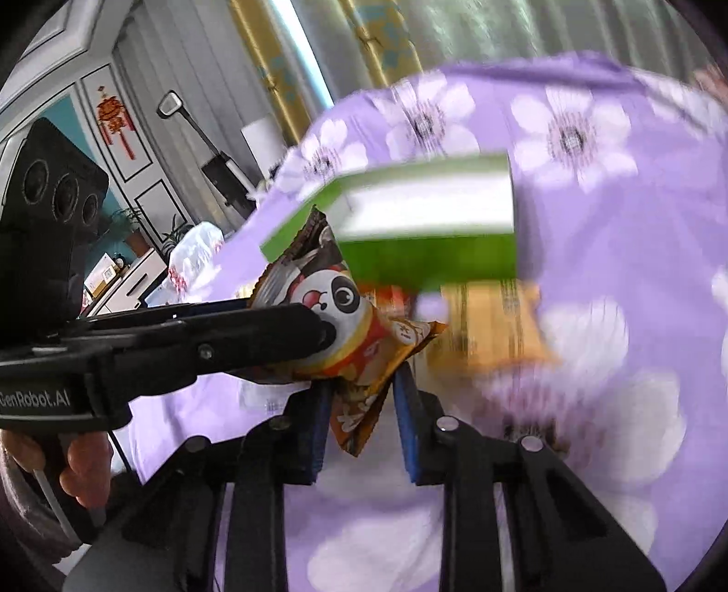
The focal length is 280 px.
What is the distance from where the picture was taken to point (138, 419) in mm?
250

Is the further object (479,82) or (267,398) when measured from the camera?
(479,82)

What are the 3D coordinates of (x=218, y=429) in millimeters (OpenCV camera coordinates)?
(-133, 122, 212)

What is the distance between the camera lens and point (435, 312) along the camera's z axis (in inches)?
9.32

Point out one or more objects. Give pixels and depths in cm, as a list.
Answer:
- yellow-orange pack (493, 325): 16.6 cm

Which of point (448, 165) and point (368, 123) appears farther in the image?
point (368, 123)

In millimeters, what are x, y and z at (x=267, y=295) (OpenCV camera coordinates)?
(-35, 0, 98)

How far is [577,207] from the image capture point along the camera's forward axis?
0.864ft

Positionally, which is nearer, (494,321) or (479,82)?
(494,321)

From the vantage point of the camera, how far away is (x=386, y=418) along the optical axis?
0.177m

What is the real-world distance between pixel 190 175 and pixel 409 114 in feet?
6.535

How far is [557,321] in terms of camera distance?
179 mm

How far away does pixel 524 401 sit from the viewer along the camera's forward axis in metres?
0.149

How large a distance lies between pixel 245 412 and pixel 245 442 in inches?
7.19

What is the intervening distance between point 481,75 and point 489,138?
0.133 meters

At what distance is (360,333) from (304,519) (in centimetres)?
13.8

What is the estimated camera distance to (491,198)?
342 mm

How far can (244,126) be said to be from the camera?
3.944 feet
